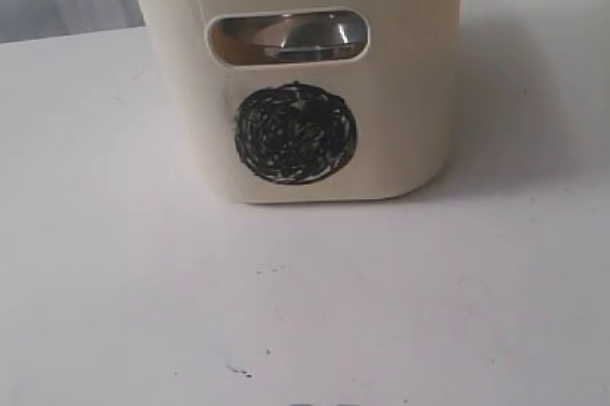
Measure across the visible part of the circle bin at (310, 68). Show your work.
Actual span: about 15.4 cm
Opposite edges: (164, 73), (454, 73)
Span in the image = 454 - 164 = 290 px
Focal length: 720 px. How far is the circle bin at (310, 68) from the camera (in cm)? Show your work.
Depth = focal length * actual span / span in the image = 720 * 15.4 / 290 = 38.2 cm
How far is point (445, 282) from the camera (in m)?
0.364
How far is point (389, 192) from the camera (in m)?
0.419
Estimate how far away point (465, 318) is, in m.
0.343
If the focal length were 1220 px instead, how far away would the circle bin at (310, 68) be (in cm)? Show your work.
Depth = focal length * actual span / span in the image = 1220 * 15.4 / 290 = 64.8 cm
